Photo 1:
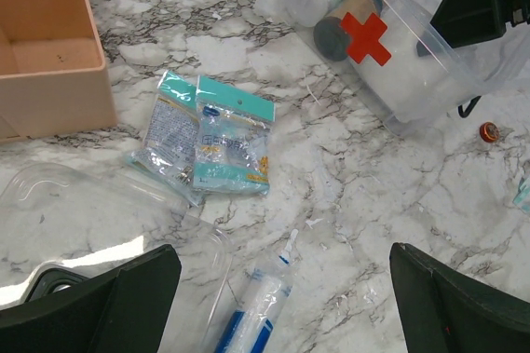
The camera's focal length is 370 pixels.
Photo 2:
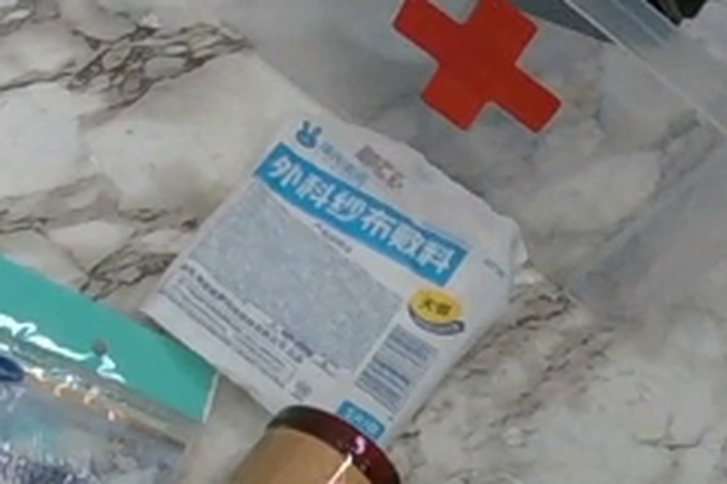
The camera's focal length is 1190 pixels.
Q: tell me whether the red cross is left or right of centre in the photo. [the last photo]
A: right
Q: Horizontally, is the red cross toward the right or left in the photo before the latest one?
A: right
